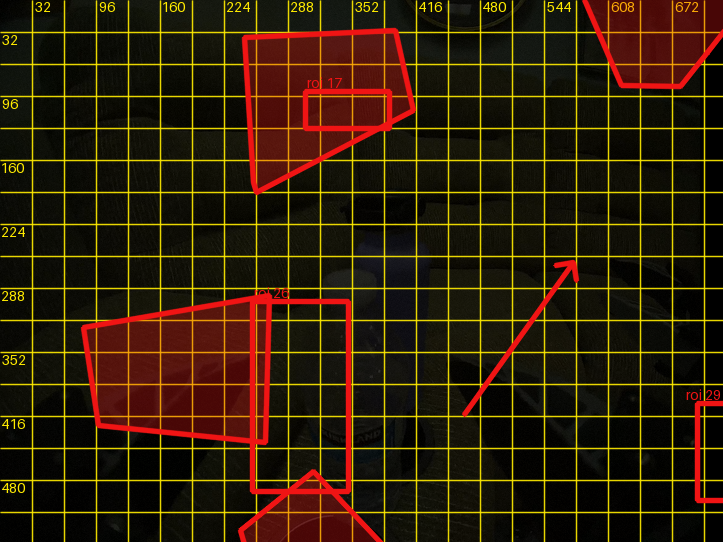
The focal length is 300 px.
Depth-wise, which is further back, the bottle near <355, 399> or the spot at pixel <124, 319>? The spot at pixel <124, 319>.
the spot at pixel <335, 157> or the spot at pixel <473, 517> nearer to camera The spot at pixel <473, 517>.
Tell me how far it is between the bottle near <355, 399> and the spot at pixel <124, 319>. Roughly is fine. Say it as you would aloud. Thirty-two centimetres.
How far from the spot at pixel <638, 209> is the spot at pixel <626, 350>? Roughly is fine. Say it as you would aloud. Sixty-seven centimetres.
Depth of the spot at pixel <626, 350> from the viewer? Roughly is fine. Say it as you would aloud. Fifty-one centimetres.
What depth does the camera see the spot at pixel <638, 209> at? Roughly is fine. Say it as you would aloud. Eighty-five centimetres.
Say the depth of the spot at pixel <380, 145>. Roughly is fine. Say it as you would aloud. Eighty-five centimetres.
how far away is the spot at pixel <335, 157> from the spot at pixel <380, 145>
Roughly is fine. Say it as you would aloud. Seventeen centimetres.
